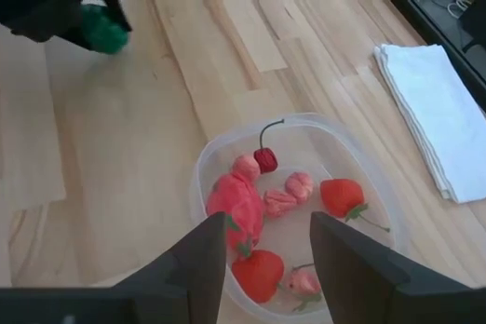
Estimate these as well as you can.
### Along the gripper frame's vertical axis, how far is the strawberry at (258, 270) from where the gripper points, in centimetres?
9.7 centimetres down.

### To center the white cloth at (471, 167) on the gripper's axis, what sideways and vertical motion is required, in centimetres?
25.6 centimetres to the right, 6.5 centimetres down.

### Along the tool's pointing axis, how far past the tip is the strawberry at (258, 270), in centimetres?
9.1 centimetres.

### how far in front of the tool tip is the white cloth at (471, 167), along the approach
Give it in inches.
9.2 inches.

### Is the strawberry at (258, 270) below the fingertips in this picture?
Yes.

